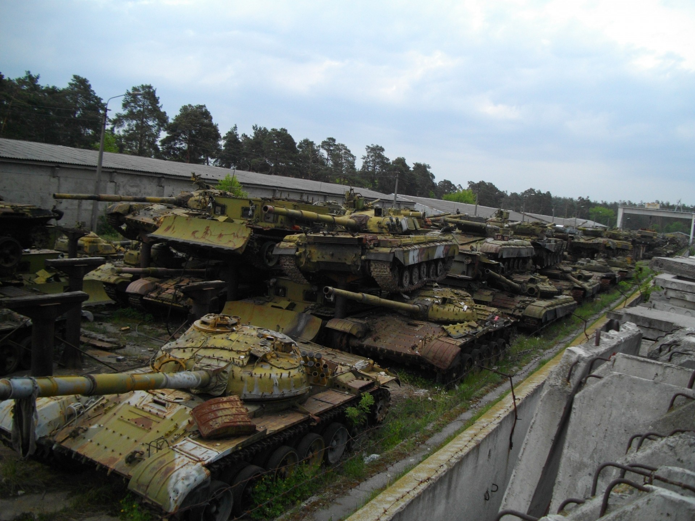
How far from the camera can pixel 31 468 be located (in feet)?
20.8

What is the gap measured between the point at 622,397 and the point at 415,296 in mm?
8525

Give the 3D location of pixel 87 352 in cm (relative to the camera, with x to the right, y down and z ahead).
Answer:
(-523, 185, 1070)

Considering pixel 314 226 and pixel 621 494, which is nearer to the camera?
pixel 621 494

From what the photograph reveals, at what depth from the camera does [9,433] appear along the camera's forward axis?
5.92 m

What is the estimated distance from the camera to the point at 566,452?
3.69 meters

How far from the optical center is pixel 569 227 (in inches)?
1246

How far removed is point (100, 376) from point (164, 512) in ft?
4.48

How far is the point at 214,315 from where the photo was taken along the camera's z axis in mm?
7164

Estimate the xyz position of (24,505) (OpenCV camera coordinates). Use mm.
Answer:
(-3378, 2567, 5566)

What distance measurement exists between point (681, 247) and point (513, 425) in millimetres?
53662

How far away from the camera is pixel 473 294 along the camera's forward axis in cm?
1529

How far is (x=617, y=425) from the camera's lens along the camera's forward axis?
11.6 feet

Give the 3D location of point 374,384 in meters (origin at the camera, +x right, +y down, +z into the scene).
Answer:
(0.41, 1.87, 8.05)

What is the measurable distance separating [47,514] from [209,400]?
187cm

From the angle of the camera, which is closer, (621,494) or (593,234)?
(621,494)

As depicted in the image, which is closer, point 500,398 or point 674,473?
point 674,473

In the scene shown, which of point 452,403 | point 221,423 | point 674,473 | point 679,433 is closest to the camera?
point 674,473

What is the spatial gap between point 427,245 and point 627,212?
71.4 metres

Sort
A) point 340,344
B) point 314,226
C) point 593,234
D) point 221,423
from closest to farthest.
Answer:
point 221,423
point 340,344
point 314,226
point 593,234

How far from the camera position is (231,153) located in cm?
5181

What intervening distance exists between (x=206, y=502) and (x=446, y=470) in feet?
7.43

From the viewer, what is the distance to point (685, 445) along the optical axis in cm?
264
